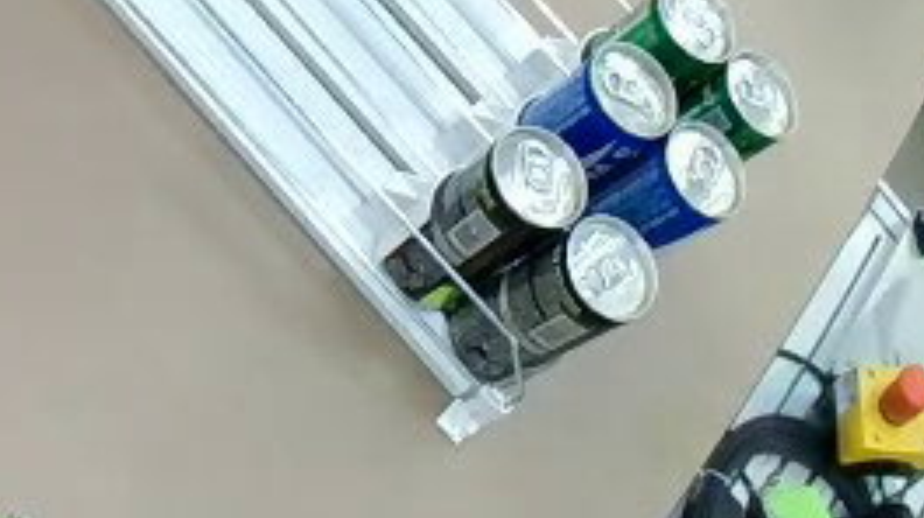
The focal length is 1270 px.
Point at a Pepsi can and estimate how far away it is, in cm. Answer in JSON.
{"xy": [687, 187], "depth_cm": 59.2}
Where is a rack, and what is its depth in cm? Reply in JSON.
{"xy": [327, 19], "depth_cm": 71.8}
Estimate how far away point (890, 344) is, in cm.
100.4
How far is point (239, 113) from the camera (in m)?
0.67
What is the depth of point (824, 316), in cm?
100.9
